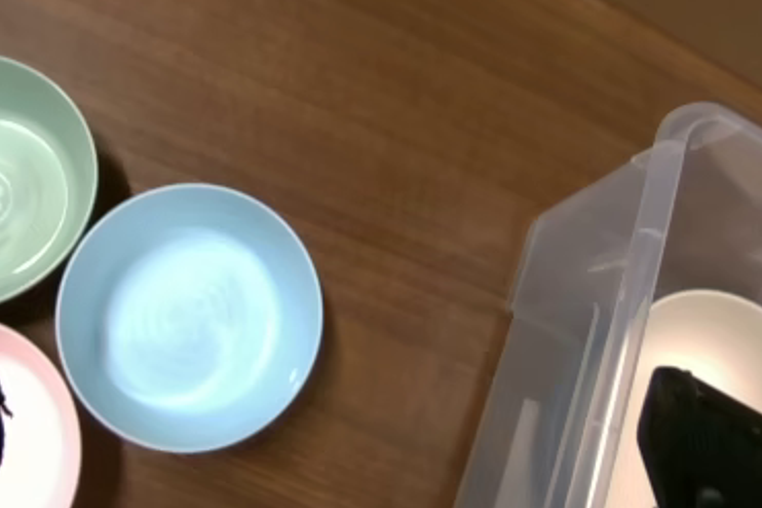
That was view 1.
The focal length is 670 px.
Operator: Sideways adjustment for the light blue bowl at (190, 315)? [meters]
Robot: Left: 0.071 m.
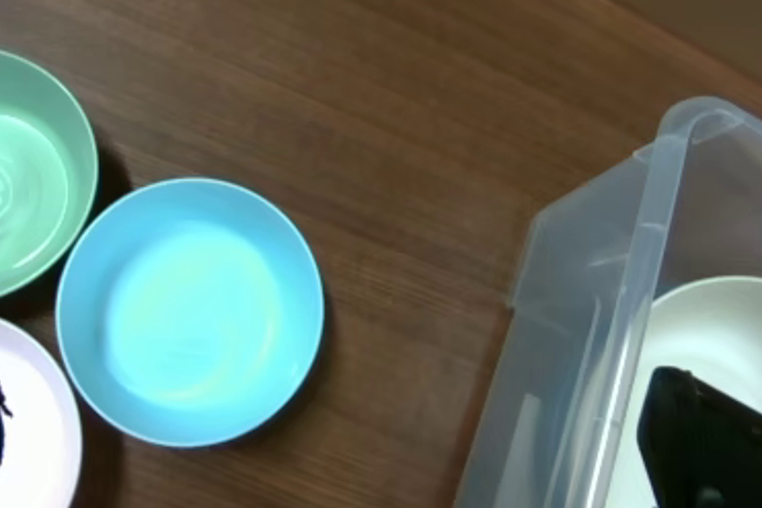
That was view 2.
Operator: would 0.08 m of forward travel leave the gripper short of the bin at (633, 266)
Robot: Yes.
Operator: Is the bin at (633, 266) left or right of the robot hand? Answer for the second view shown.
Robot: Right.
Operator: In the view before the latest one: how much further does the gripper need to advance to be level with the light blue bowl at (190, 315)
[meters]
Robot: Approximately 0.206 m.
